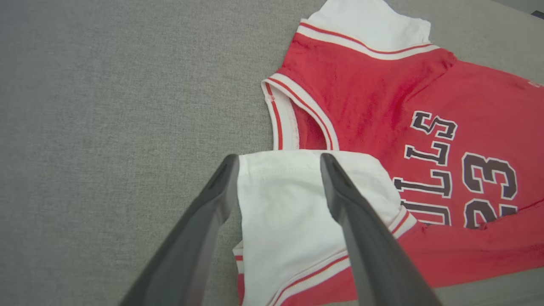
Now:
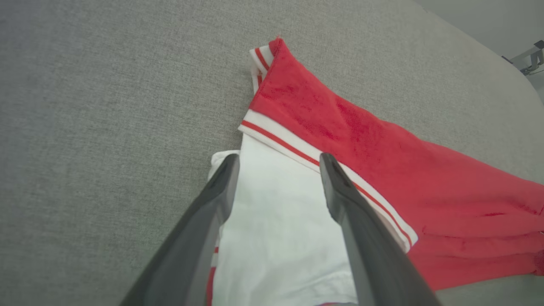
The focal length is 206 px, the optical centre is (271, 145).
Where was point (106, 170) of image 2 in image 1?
[156, 206]
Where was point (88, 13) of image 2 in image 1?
[118, 75]
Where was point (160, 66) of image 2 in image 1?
[182, 110]
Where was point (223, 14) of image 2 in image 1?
[228, 49]
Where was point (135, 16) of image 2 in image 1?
[155, 69]
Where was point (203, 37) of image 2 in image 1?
[214, 75]
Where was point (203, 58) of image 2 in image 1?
[217, 95]
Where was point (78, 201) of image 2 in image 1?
[139, 233]
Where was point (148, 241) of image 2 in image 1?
hidden
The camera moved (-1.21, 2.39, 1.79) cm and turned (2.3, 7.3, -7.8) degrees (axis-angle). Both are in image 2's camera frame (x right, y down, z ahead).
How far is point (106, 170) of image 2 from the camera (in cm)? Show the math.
Match in image 1: (156, 206)
Lens distortion: small
Corrected for the turn = (156, 206) rotated by (-2.3, -7.3, 7.8) degrees = (108, 201)
Shift in y = 201 − 170 = 31 px
Pixels from centre = 201 − 145 = 56 px
Depth = (focal length × move down − pixels from centre × move ahead) / shift = (206 × 2.39 − 56 × 1.79) / 31 = (492.34 − 100.24) / 31 = 392.1 / 31 = 12.6 cm
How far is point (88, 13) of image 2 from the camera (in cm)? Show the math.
Match in image 1: (118, 75)
Lens distortion: too large to triangulate
Depth ≈ 14.7 cm
